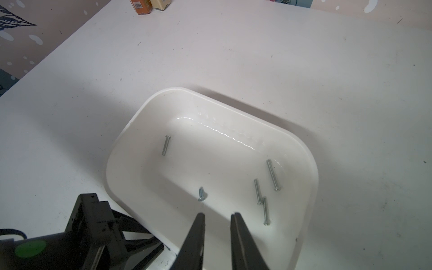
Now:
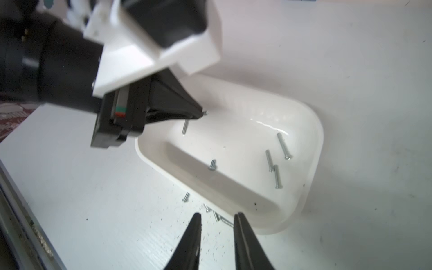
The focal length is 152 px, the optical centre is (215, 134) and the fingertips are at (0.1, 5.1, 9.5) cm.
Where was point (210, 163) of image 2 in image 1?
[197, 192]
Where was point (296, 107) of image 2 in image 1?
[285, 137]
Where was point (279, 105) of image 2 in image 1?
[269, 131]
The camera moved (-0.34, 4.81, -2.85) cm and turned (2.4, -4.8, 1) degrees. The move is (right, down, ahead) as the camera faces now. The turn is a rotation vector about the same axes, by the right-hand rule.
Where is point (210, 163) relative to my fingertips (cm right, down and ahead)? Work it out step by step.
Match in image 1: (197, 192)
Lens distortion: small
Without the rotation = (197, 192) rotated by (-2.4, 4.8, -1) degrees = (211, 199)
Parallax in y = 199 - 163 = 36 px
Pixels from centre = 199 - 134 = 65 px
Depth = (focal length * move down - pixels from centre * move ahead) / parallax = (152 * 4.81 - 65 * (-2.85)) / 36 = (731.12 - (-185.25)) / 36 = 916.37 / 36 = 25.5 cm
Right of the camera ~ -0.8 cm
Down from the camera ~ 4.6 cm
From the fingertips = (right, down, depth) - fingertips = (-0.8, 4.6, 25.5) - (0.1, 5.1, 9.5) = (-0.9, -0.5, 16.0) cm
Is that point where the fingertips would close? no
